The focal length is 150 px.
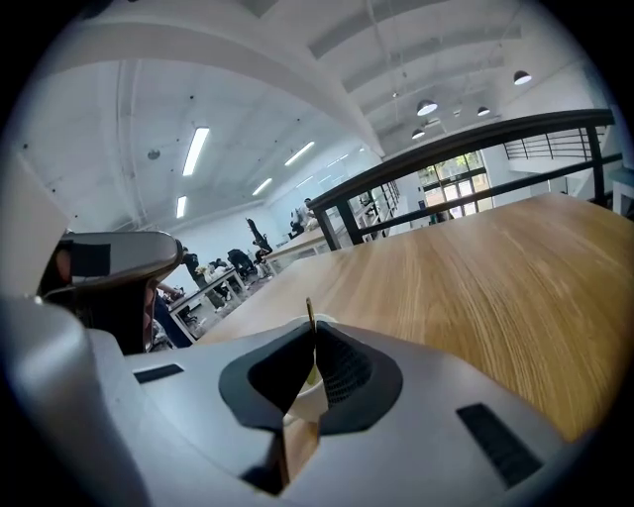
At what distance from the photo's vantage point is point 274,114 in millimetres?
2839

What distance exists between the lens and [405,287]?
0.850ft

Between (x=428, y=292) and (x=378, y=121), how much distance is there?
6.603m

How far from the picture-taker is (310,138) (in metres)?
4.613

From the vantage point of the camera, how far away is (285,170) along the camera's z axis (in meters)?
5.633

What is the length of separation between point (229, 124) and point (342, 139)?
3612 millimetres

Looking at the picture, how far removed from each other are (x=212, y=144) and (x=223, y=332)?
431.3cm

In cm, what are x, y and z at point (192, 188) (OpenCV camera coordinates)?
(-416.0, -206.8, 391.6)

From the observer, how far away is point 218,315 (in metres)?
2.862

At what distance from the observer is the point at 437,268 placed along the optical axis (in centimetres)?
25.6

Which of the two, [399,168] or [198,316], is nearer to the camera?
[399,168]

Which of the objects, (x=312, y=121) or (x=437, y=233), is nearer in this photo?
(x=437, y=233)

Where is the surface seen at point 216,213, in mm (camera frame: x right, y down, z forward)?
(-3902, -1439, 5046)

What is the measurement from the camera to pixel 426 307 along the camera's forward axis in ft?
0.631

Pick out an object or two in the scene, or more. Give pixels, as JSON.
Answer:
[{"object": "thin gold spoon handle", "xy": [309, 308]}, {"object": "cup", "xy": [309, 388]}]

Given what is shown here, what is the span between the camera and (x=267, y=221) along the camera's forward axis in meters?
6.535

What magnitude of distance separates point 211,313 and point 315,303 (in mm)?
4086

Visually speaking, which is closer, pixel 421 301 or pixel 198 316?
pixel 421 301
